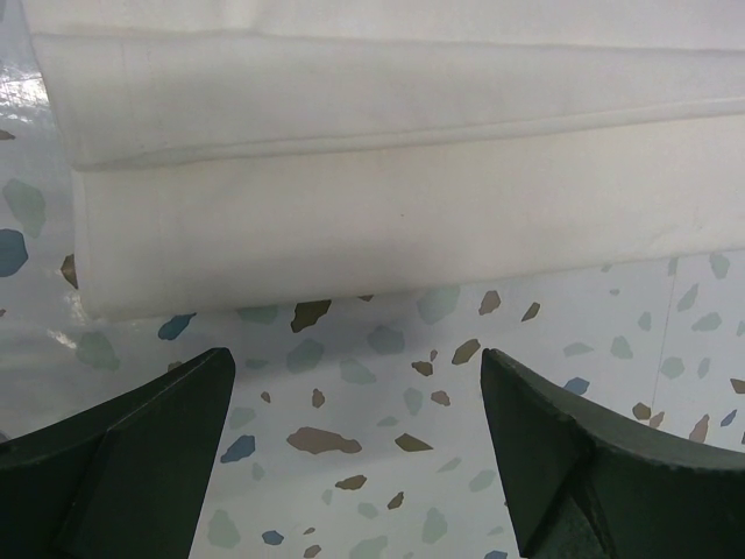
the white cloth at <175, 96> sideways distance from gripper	left by 0.05 m
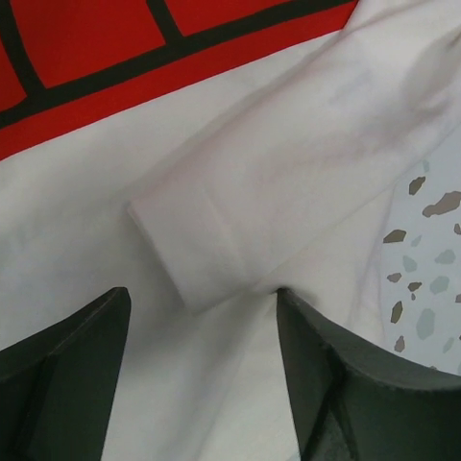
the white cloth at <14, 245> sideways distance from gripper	left by 0.07 m
